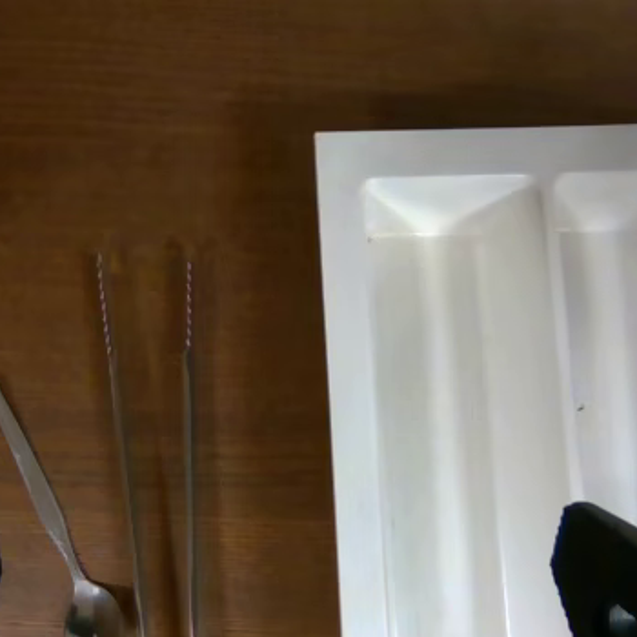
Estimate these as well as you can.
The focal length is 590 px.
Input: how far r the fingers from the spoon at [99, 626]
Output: about 20.3cm
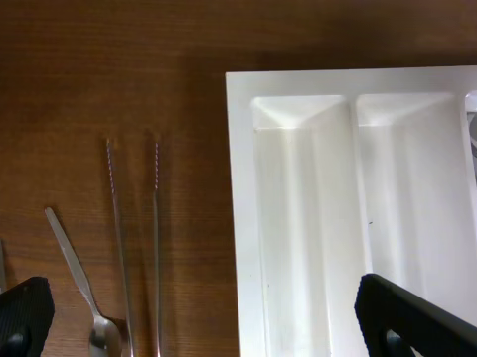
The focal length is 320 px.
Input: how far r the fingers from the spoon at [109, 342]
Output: about 20.3cm
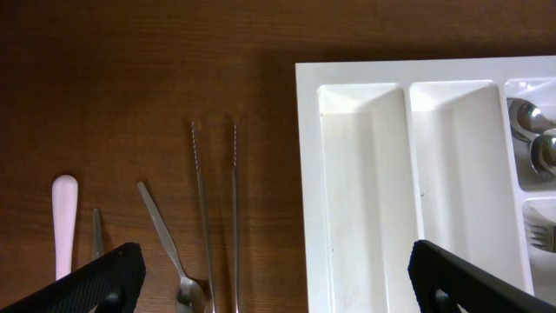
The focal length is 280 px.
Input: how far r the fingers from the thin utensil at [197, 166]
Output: about 19.5cm
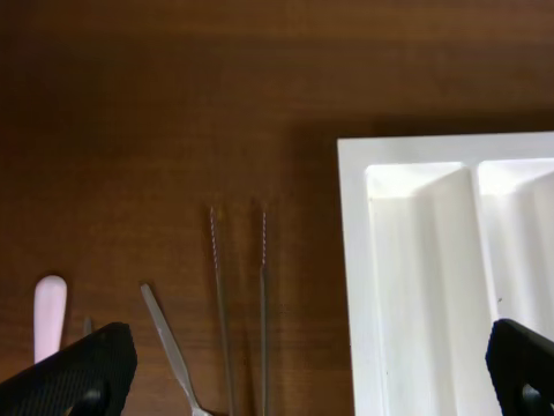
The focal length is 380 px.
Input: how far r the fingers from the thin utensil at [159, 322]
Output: about 22.2cm
